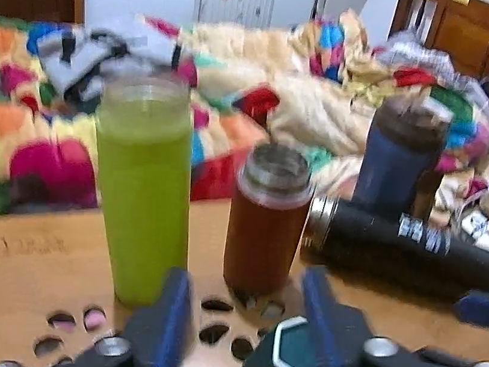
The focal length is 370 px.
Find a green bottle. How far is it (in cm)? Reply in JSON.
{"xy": [142, 114], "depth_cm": 19.5}
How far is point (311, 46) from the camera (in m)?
1.060
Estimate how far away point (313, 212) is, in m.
0.341
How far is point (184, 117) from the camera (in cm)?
21.3
